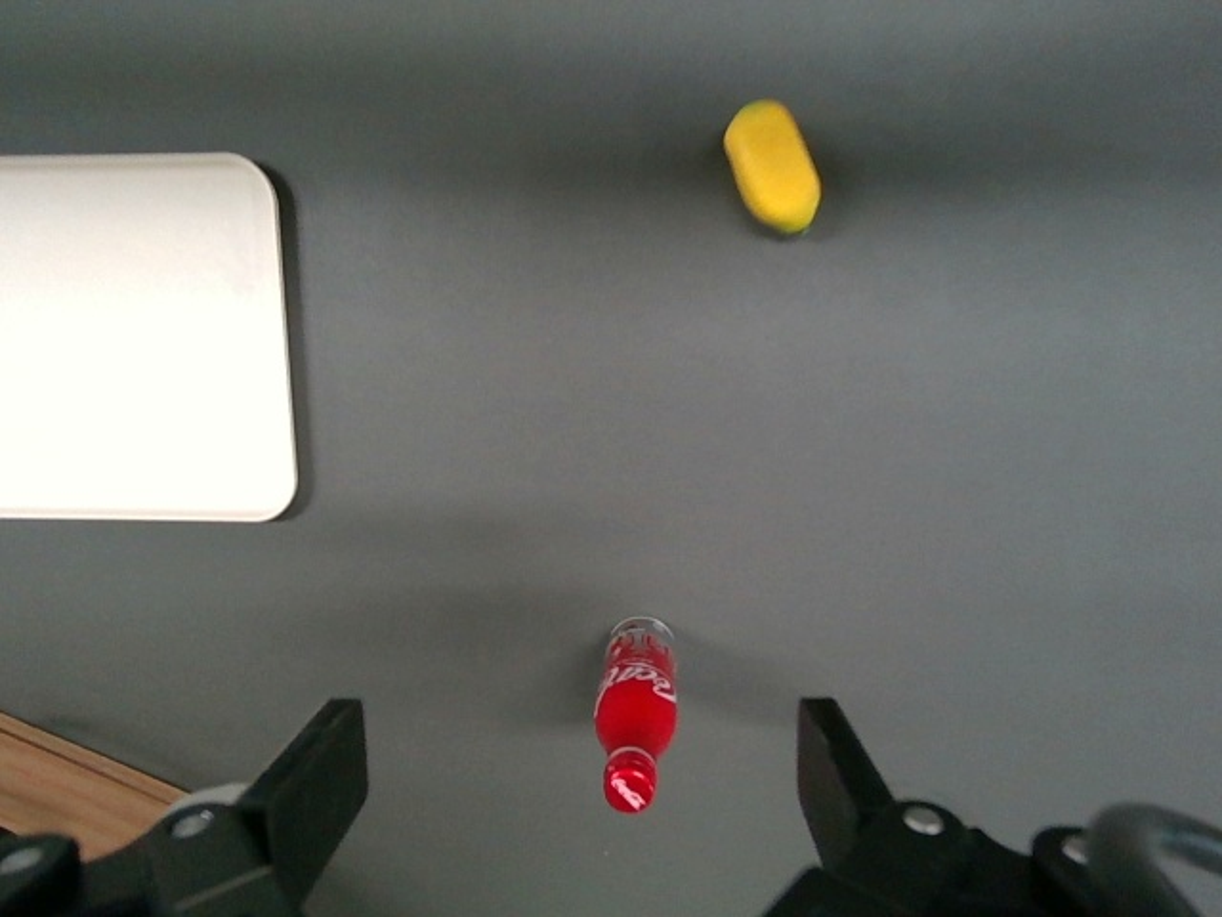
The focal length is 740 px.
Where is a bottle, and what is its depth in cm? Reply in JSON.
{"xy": [634, 707], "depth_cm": 43.6}
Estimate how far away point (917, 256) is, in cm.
51.0
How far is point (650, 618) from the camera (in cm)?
56.3
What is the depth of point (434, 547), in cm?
56.4
